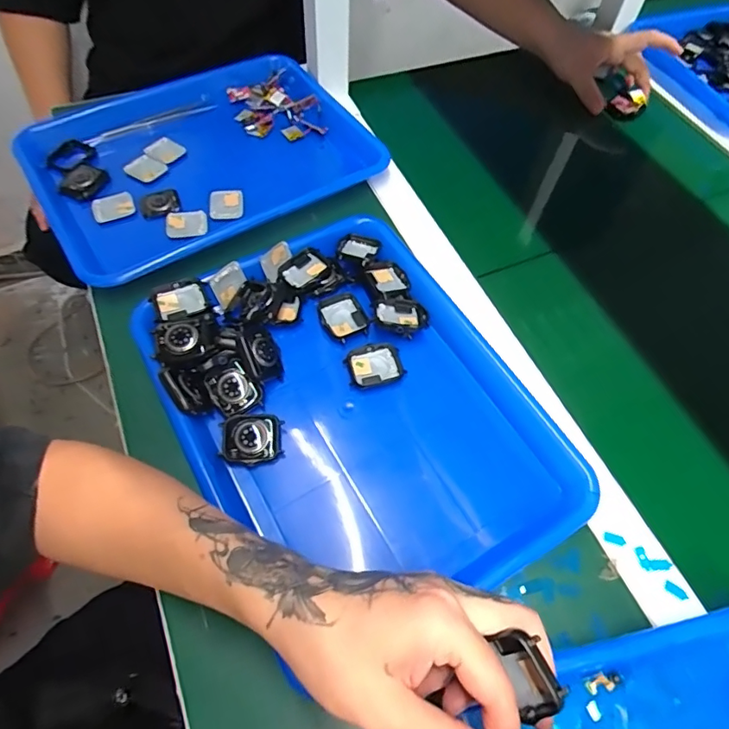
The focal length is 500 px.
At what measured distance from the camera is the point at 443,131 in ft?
2.592

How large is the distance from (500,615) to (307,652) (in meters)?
0.094

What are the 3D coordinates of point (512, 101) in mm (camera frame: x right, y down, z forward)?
(231, -411, 774)

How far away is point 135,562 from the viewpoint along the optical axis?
301 millimetres

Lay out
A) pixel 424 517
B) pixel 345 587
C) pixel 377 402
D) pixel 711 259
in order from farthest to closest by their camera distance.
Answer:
pixel 711 259, pixel 377 402, pixel 424 517, pixel 345 587

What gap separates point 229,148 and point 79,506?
43.8cm

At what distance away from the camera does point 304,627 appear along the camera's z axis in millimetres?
234

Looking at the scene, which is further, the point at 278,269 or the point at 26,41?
the point at 26,41

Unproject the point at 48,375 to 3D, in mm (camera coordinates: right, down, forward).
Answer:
(-760, 26, 1192)

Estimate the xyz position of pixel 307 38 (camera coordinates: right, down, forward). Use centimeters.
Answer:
(-6.5, -36.7, 55.8)

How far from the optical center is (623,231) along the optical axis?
3.495 ft

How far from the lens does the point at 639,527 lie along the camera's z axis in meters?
0.371

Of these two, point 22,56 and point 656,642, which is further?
point 22,56

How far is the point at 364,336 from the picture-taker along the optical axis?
1.416 ft

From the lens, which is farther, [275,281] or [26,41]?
[26,41]

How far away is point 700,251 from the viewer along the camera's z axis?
41.38 inches

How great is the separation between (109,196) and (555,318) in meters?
0.454

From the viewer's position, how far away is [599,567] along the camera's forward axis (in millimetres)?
353

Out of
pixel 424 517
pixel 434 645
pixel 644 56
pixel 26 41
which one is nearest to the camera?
pixel 434 645

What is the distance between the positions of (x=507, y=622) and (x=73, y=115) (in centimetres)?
62.2

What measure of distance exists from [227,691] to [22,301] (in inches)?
52.94

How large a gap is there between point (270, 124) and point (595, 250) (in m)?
0.818

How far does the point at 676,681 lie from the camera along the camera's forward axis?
0.316m
